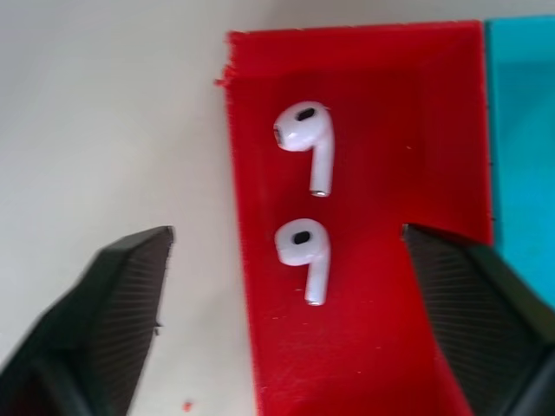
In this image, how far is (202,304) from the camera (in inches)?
5.17

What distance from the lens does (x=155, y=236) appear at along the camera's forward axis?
8.9 centimetres

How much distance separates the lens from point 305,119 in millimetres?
127

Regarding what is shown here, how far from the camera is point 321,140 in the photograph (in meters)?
0.133

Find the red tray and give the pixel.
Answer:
[363,347]

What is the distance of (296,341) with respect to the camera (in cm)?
14.3

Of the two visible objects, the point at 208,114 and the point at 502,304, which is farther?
the point at 208,114

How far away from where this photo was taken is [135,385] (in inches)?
2.94

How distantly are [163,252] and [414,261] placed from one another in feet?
0.232

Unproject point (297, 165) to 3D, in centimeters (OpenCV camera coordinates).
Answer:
(1.1, -1.7, 14.1)

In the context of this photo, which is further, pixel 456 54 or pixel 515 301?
pixel 456 54

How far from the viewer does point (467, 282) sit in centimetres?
7.1

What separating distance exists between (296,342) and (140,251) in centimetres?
9.0

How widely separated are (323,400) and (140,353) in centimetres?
9.8

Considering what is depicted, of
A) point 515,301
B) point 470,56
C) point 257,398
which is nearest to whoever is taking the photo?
point 515,301

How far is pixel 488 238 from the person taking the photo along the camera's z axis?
0.112m

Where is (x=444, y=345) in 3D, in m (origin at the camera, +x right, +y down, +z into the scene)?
(0.041, 0.033, 0.080)
